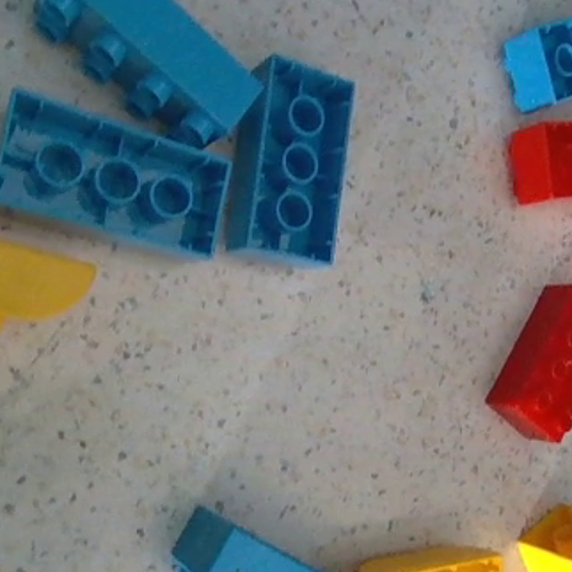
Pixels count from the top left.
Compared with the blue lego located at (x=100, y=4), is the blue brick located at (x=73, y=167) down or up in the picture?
Down
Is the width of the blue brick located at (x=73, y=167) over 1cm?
Yep
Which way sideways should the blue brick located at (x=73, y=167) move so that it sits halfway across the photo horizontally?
Right
